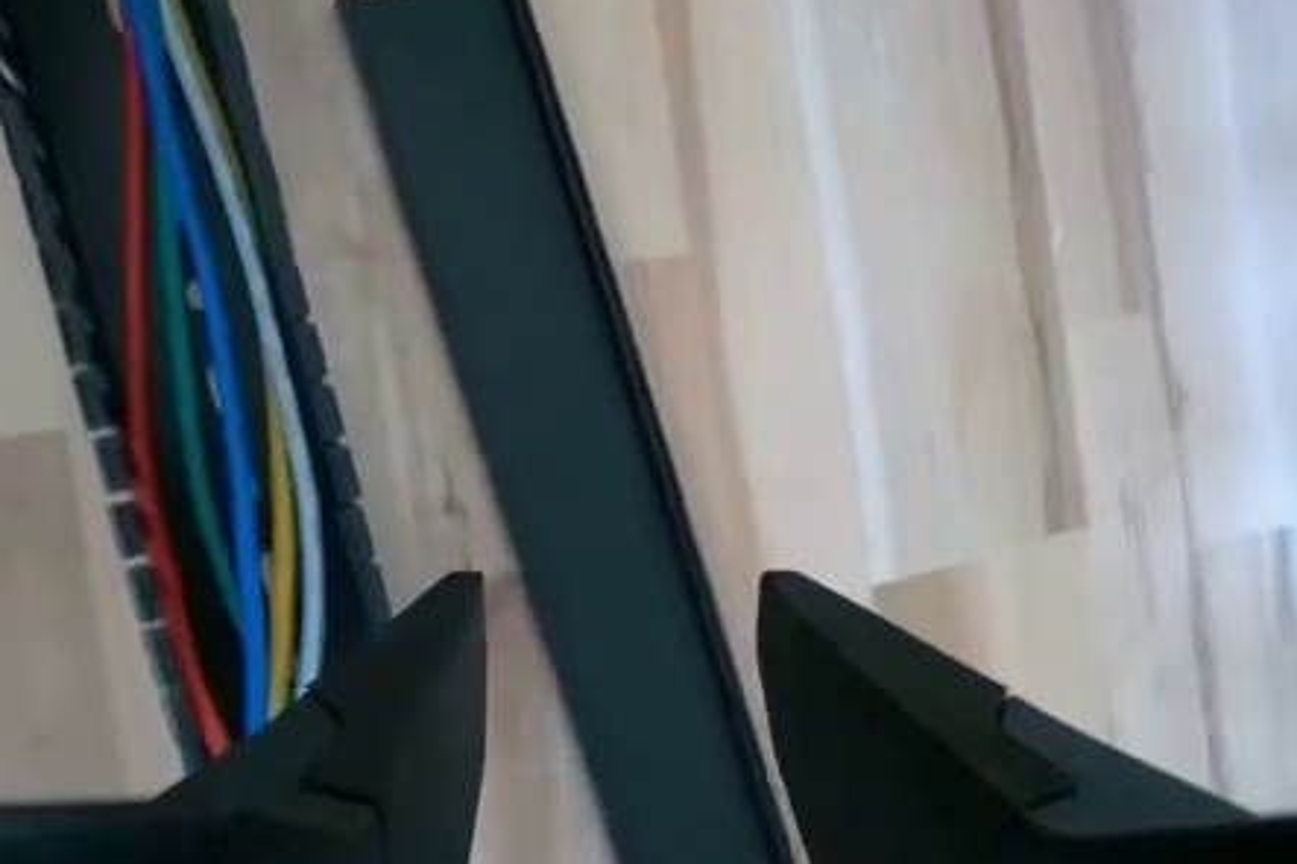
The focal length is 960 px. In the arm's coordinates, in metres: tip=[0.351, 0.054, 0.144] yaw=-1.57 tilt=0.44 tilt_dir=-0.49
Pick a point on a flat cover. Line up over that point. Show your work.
Flat cover: at (557, 405)
Spot straight below the gripper: (469, 548)
Error right in the image: about 0.025 m
Error up in the image: about 0.040 m
Image right, in the arm's axes = (cos(yaw), sin(yaw)) = (cos(-1.57), sin(-1.57)) = (0.001, -1.000)
Image up, in the arm's axes = (-sin(yaw), cos(yaw)) = (1.000, 0.001)
Move = error right * image right + error up * image up = 0.025 * (0.001, -1.000) + 0.040 * (1.000, 0.001) = (0.040, -0.025) m
New position = tip + move = (0.351, 0.054) + (0.040, -0.025) = (0.391, 0.029) m
Length of the move = sqrt(0.040^2 + (-0.025)^2) = 0.047 m
Lined up before the move (within 0.02 m)? 0.047 >= 0.02, so no
